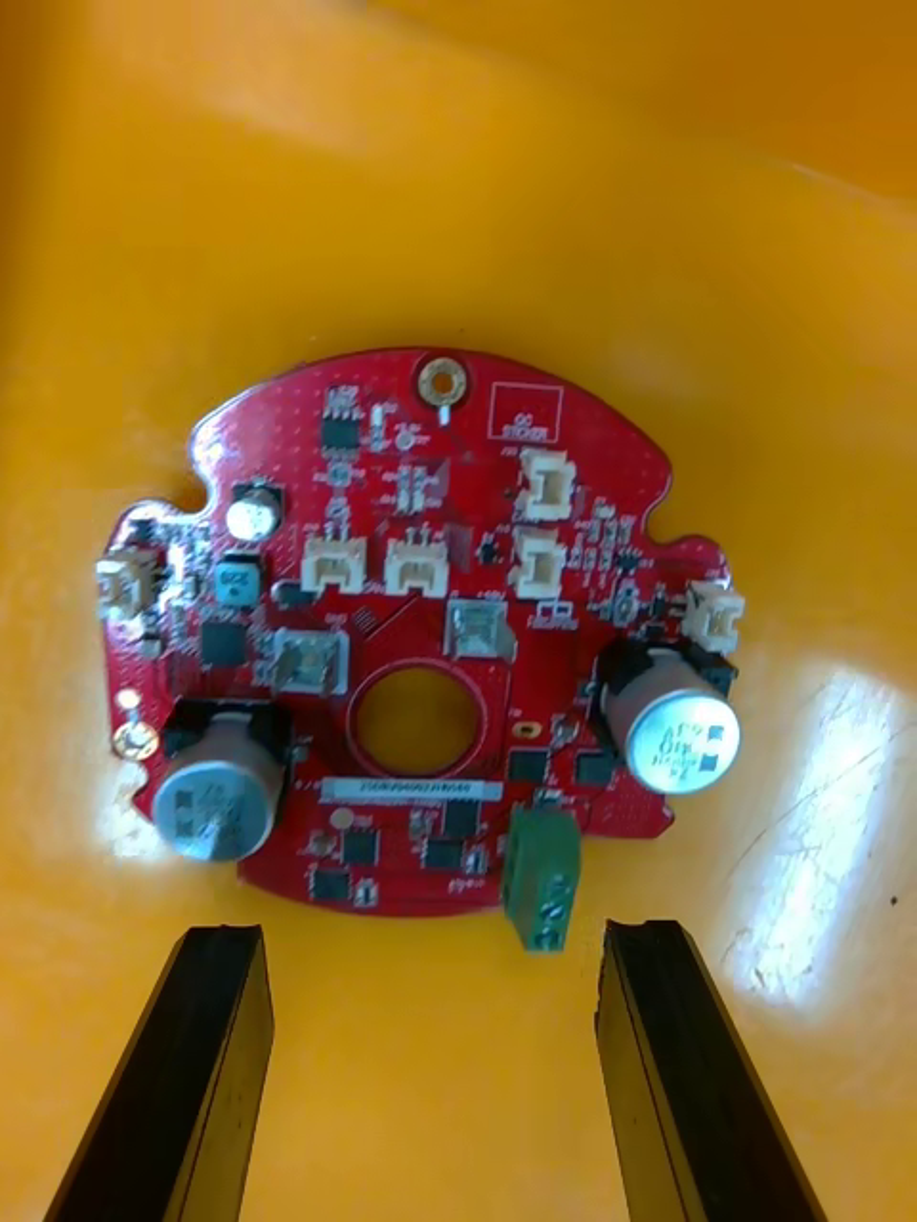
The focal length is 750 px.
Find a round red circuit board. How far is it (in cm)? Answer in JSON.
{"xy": [409, 650], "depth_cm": 11.0}
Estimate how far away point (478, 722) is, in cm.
11.5
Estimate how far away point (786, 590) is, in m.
0.12
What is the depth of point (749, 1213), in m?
0.06
